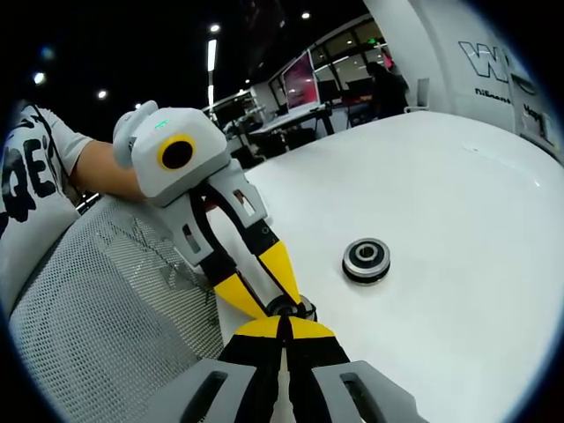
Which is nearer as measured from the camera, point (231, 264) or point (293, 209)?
point (231, 264)

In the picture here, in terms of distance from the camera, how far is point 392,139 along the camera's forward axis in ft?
1.32

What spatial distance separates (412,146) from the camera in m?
0.33

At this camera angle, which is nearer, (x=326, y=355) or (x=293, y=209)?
(x=326, y=355)

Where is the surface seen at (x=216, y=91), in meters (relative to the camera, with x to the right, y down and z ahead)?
(-1.716, -3.340, 3.616)

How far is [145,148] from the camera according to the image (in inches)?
3.52

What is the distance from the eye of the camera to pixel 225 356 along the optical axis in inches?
2.51

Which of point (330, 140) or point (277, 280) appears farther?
point (330, 140)

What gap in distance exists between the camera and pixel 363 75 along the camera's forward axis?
2.45m

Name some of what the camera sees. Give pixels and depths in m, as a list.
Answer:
- free wheel (366,259): 0.140 m
- held wheel (291,308): 0.132 m

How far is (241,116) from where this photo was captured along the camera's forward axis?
10.309 feet

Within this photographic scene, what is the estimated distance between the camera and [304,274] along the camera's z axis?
7.02 inches

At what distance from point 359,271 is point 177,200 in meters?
0.16

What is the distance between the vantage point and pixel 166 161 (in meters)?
0.10

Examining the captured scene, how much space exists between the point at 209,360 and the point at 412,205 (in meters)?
0.25

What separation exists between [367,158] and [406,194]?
168 mm

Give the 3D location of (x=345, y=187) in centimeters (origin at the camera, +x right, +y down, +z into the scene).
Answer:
(9.9, -5.7, 28.3)

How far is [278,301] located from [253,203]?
0.08m
